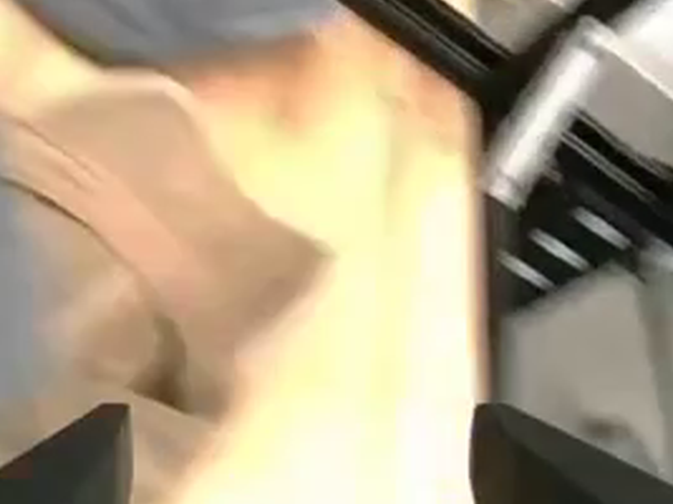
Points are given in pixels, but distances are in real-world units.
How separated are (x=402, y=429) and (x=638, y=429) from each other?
2252 mm

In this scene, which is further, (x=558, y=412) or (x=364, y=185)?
(x=558, y=412)

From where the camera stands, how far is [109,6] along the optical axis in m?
0.455

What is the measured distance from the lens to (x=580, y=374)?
2.472 metres

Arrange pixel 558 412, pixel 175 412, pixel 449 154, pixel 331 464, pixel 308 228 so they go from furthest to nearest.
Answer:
pixel 558 412 → pixel 449 154 → pixel 308 228 → pixel 331 464 → pixel 175 412

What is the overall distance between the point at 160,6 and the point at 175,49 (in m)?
0.026

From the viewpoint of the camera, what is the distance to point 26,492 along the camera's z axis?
71 millimetres

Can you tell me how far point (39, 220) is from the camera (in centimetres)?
36.5

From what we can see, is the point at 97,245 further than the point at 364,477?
No

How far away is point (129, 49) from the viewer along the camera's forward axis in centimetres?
46.4

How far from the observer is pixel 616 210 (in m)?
0.841

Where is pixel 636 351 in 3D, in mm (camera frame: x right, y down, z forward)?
(949, 326, 2801)

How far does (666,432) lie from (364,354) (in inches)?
94.34

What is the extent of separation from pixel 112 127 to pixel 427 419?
0.833ft

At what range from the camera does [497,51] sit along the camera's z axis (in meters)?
0.769

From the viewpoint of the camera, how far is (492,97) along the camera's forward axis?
0.761 m

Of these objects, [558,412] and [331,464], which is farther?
[558,412]

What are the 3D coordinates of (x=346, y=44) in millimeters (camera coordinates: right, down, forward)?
(5, -166, 674)

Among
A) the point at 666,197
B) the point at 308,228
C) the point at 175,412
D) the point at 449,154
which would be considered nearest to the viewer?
the point at 175,412

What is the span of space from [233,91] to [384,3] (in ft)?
0.743

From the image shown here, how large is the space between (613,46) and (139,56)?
0.456 metres

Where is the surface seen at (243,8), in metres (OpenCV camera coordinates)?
(-0.061, -0.155, 0.527)

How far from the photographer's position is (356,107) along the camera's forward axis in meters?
0.635
